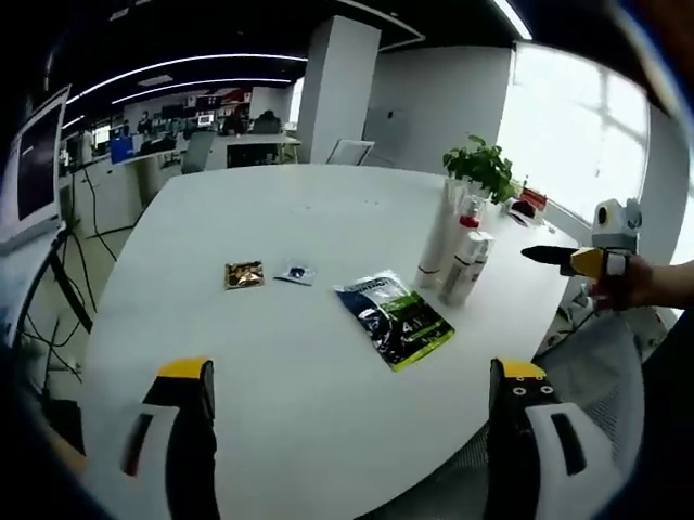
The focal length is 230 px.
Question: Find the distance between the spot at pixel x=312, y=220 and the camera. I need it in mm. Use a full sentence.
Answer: The estimated depth of the spot at pixel x=312, y=220 from the camera is 540 mm.

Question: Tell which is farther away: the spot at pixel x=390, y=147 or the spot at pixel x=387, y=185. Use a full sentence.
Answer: Of the spot at pixel x=390, y=147 and the spot at pixel x=387, y=185, the one farther from the camera is the spot at pixel x=390, y=147.

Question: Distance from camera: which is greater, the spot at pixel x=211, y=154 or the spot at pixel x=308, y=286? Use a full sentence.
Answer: In terms of distance to the camera, between the spot at pixel x=211, y=154 and the spot at pixel x=308, y=286 the larger belongs to the spot at pixel x=211, y=154.

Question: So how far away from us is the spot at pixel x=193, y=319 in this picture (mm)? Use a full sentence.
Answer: In camera coordinates, the spot at pixel x=193, y=319 has a depth of 246 mm.

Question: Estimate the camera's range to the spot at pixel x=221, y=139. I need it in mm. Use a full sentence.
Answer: The estimated depth of the spot at pixel x=221, y=139 from the camera is 2228 mm.

